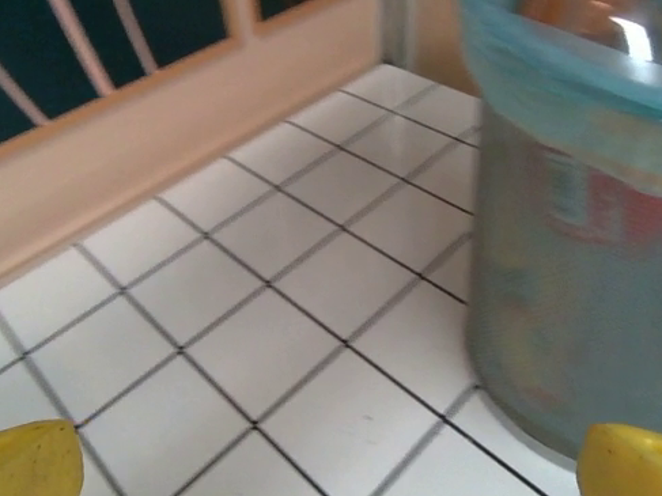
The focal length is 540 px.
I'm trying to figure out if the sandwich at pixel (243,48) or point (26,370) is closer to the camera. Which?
not in this picture
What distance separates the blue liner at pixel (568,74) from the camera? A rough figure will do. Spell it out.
eighteen centimetres
